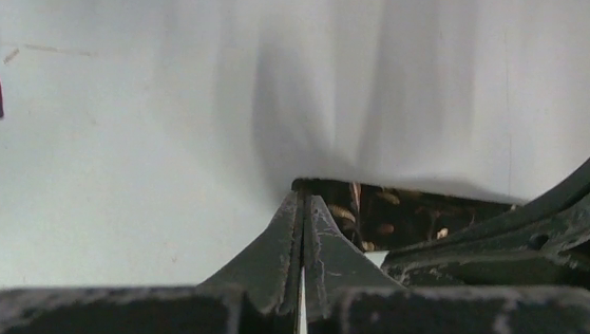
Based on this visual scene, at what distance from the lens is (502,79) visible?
12.07 inches

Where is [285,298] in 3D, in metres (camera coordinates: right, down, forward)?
(-0.001, 0.020, 0.069)

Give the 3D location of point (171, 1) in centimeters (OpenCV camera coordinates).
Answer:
(-5.1, -6.8, 18.6)

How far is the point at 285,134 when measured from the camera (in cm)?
22.1

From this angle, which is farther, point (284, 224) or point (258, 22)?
point (258, 22)

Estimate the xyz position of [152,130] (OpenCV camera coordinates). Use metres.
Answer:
(-0.058, -0.015, 0.188)

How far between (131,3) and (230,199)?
0.092 m

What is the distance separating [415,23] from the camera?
25.8cm

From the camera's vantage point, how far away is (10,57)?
0.522 ft

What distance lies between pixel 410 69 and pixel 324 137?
0.071 meters

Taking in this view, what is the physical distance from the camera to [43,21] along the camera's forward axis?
163 mm

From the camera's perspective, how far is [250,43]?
20.6cm

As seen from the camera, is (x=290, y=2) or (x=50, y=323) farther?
(x=290, y=2)

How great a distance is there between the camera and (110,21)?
6.87 inches

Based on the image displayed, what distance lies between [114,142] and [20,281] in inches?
2.36

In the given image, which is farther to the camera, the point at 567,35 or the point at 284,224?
the point at 567,35

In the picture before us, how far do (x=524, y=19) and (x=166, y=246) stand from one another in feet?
0.934

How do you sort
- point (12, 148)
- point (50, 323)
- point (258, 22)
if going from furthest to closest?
point (258, 22)
point (12, 148)
point (50, 323)

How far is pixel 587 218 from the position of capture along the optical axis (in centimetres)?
16.1

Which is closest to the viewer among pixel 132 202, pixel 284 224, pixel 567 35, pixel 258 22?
pixel 284 224

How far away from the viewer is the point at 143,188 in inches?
7.41

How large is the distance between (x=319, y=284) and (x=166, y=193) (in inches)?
5.15
